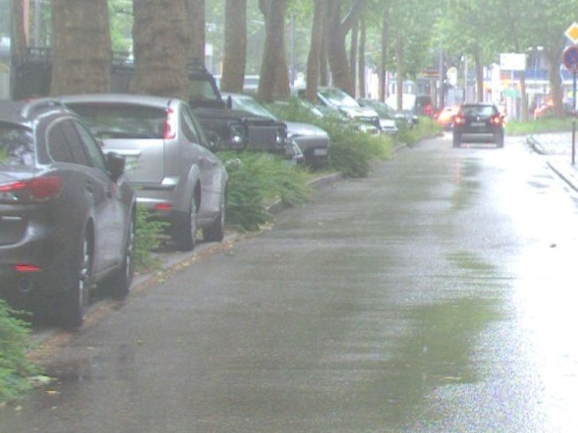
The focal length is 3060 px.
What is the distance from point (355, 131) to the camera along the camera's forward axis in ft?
202

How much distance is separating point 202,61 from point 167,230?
18.8 meters

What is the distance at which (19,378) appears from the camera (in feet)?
53.2

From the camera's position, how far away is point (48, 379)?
17124 millimetres

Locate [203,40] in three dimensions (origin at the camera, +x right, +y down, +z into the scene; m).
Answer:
(-1.24, -2.54, 44.54)

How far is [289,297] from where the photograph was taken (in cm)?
2362

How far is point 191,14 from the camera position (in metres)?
44.6

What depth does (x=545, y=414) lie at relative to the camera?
15.6 meters

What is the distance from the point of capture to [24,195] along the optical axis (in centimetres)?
1946

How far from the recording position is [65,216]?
19.6 meters

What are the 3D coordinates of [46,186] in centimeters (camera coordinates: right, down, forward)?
(-153, -19, 1949)

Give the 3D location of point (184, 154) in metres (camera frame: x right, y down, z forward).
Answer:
(-0.99, -0.58, 29.14)

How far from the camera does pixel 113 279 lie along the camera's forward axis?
20559 millimetres
